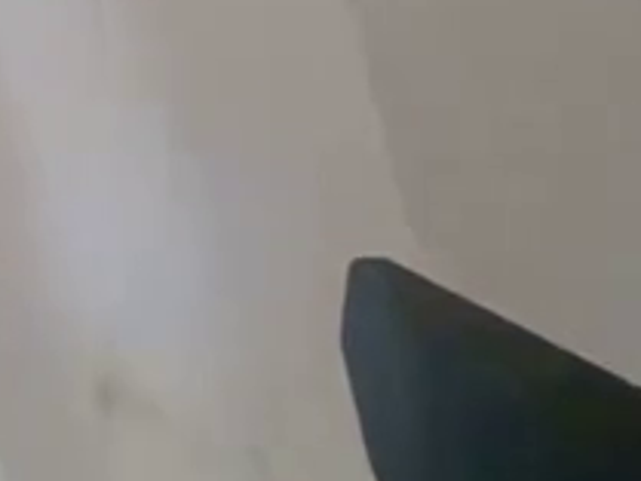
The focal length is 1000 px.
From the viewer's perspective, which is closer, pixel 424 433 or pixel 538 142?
pixel 424 433

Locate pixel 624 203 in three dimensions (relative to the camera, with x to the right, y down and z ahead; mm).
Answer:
(43, -6, 161)

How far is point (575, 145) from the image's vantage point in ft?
0.53

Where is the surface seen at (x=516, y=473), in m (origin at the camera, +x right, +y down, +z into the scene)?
(0.014, 0.017, 0.081)

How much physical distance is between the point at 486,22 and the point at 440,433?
0.295ft

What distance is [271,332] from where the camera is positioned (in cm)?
19.9

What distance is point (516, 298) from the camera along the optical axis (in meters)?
0.17

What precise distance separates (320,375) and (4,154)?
0.09 meters

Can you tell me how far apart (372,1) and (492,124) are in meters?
0.03

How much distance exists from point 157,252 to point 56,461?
0.07 metres

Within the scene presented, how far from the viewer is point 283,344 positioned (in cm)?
19.8

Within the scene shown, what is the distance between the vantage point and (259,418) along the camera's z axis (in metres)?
0.21

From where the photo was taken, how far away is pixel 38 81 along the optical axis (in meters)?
0.21

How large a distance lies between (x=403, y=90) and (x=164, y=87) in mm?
51

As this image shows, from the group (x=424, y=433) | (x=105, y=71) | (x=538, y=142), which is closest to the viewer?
(x=424, y=433)

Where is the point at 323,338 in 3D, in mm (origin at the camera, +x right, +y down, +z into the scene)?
(0, 18, 194)

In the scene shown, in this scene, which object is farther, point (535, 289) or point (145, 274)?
point (145, 274)

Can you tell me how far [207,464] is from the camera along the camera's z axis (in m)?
0.22

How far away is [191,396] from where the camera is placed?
21.4cm

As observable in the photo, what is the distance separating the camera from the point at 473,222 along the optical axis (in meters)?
0.17

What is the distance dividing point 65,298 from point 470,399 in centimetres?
15.8

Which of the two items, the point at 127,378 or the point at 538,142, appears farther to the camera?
the point at 127,378

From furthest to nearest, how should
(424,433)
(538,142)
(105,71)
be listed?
(105,71) > (538,142) > (424,433)
